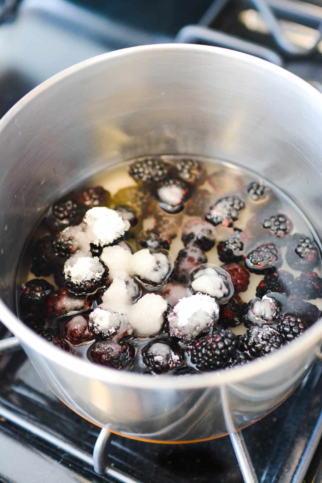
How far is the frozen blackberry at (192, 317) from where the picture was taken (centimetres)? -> I'd say 30.8 cm.
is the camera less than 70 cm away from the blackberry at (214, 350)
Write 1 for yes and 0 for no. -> 1
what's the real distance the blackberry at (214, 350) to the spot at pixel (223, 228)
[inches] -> approx 3.3 in
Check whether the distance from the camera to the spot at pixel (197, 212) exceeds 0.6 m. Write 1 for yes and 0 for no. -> 0
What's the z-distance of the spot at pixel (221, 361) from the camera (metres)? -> Depth: 0.296 m.
